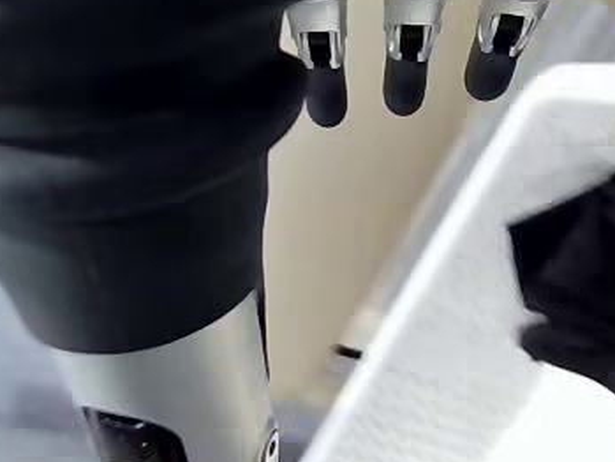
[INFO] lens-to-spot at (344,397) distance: 35.7cm
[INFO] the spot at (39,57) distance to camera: 4.2cm
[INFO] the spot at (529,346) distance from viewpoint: 32.9cm
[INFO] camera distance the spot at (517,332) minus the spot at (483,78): 17.4cm
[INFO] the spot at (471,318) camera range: 33.6cm
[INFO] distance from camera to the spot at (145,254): 5.6cm
